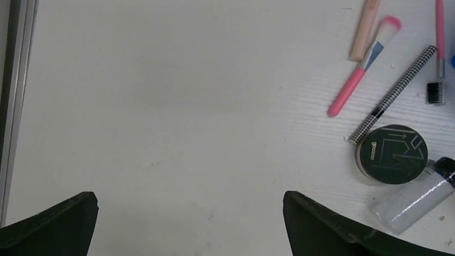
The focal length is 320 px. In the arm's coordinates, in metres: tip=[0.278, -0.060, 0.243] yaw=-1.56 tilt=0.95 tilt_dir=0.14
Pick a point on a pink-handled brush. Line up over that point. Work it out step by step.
Pink-handled brush: pixel (391, 25)
Where the gripper would land: (230, 186)
Error right in the image ≈ 0.182 m
Error up in the image ≈ 0.176 m
Image right, in the arm's axes = (cos(yaw), sin(yaw)) = (cos(-1.56), sin(-1.56)) = (0.011, -1.000)
Image up, in the arm's axes = (-sin(yaw), cos(yaw)) = (1.000, 0.011)
Move = error right * image right + error up * image up = 0.182 * (0.011, -1.000) + 0.176 * (1.000, 0.011) = (0.178, -0.180) m
New position = tip + move = (0.278, -0.060) + (0.178, -0.180) = (0.456, -0.240) m
Distance to move = sqrt(0.178^2 + (-0.180)^2) = 0.253 m
Lined up before the move (within 0.02 m)? 0.253 >= 0.02, so no
